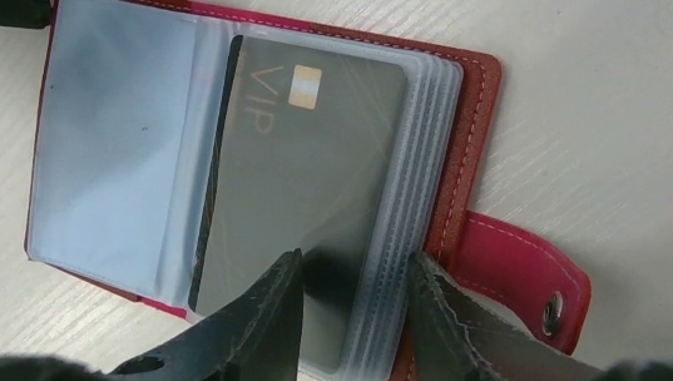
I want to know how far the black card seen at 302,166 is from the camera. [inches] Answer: About 6.0 inches.
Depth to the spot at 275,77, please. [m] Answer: About 0.152 metres.
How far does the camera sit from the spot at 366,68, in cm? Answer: About 14.1 centimetres.
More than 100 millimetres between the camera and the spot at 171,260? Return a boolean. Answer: True
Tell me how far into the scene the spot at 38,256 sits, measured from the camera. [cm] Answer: About 20.0 centimetres.
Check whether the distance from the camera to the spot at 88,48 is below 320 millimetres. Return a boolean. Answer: True
